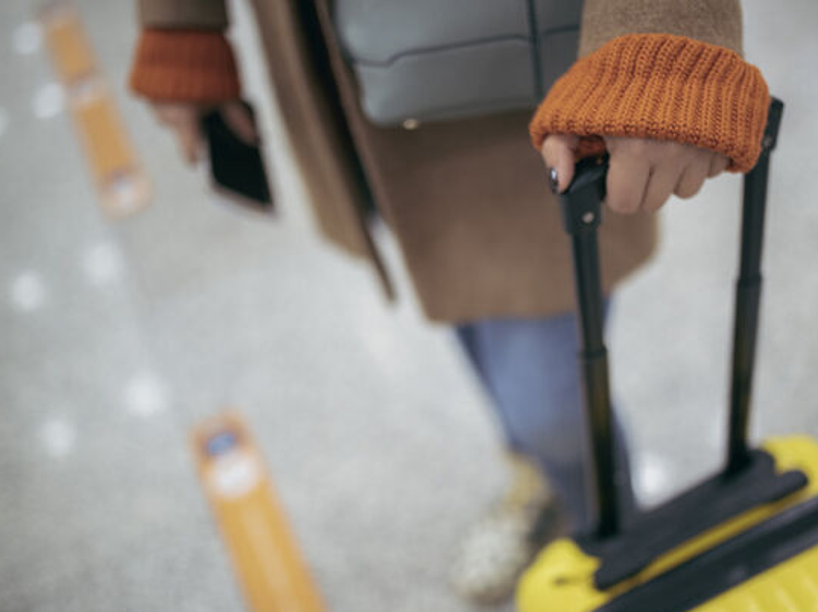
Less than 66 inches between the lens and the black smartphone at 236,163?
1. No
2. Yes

2. Yes

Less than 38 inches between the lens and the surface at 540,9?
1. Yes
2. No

1. Yes

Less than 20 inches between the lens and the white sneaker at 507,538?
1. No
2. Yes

1. No

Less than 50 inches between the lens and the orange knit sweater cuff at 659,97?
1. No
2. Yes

2. Yes

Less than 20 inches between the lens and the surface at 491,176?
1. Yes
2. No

2. No

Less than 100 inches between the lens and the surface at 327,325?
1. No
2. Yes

2. Yes

